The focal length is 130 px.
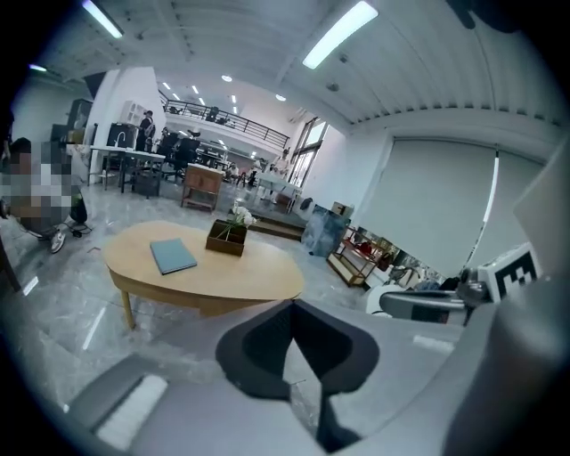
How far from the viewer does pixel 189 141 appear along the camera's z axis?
7.498 feet

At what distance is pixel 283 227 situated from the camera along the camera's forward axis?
2690 mm

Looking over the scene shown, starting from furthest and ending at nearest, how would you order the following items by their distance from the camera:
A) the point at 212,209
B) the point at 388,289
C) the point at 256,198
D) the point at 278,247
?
the point at 256,198 → the point at 212,209 → the point at 278,247 → the point at 388,289

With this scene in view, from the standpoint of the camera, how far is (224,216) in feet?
7.547

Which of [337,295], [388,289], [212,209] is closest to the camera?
[388,289]

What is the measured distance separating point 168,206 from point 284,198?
9.971ft

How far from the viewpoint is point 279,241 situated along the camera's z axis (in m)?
2.218

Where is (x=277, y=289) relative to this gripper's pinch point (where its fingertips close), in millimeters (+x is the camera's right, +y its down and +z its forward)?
(-61, 200, 443)

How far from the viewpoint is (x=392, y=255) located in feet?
5.095

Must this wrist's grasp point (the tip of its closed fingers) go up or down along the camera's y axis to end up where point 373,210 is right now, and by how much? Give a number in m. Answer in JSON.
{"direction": "up", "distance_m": 0.407}

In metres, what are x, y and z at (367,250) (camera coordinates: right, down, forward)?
(1.181, 0.291, 1.863)

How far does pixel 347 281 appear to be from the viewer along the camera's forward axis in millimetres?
1644

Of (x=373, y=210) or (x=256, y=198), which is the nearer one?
(x=373, y=210)

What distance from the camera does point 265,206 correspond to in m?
3.343

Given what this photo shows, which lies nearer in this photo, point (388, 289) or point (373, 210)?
point (388, 289)

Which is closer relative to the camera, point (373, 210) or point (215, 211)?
point (373, 210)

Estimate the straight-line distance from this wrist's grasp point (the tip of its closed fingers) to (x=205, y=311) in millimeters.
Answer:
495

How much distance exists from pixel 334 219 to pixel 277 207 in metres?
1.927

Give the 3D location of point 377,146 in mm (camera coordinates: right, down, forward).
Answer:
(1562, -1522, 1907)

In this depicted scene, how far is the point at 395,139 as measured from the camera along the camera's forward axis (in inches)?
68.16

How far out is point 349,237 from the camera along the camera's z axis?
2.180 meters

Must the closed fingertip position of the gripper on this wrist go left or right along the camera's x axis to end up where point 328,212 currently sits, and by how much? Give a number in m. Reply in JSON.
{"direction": "right", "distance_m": 0.579}

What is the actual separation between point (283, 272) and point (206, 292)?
1.287 feet

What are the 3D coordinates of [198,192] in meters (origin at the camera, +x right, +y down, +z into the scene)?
(-1.701, -0.724, 2.167)

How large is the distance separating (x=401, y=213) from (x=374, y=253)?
71.6 centimetres

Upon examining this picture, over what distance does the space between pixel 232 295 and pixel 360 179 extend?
102.47 inches

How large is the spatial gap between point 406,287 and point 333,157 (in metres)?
3.074
